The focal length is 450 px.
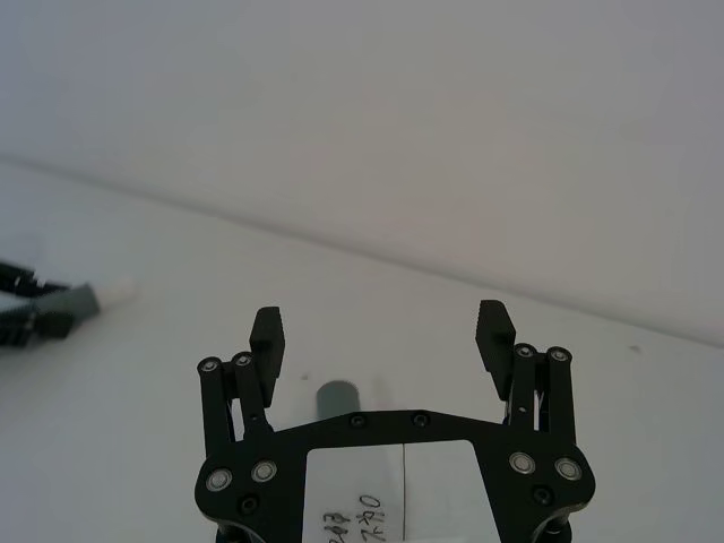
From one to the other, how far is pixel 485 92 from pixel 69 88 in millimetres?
469

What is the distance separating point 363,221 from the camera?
19.04 inches

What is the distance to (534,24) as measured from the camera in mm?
343

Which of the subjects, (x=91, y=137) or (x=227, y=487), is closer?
(x=227, y=487)

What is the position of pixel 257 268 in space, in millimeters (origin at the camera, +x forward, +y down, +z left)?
(469, -3, 113)

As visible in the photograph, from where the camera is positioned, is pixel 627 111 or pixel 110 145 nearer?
pixel 627 111

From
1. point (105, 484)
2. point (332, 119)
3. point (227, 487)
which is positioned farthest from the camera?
point (332, 119)

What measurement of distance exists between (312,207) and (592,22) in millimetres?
305

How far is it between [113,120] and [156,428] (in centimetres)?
38.4

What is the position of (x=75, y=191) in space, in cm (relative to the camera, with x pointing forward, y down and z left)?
(56.3, -10.2, 36.9)

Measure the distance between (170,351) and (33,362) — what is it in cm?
10.2

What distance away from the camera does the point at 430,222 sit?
18.11 inches

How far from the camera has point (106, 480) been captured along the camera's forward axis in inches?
10.98

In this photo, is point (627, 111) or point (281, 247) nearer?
point (627, 111)

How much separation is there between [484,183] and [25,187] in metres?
0.564

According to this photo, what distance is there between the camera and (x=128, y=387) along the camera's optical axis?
33.8 centimetres

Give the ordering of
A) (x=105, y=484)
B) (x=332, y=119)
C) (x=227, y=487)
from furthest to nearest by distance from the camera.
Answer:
(x=332, y=119) > (x=105, y=484) > (x=227, y=487)

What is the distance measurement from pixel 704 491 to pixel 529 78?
13.02 inches

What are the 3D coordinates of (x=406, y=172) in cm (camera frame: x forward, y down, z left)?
(43.9, -9.8, -4.2)

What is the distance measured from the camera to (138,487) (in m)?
0.276

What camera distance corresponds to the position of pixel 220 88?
1.493 ft

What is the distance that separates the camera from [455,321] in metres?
0.426

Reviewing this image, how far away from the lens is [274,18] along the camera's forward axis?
40.1 cm
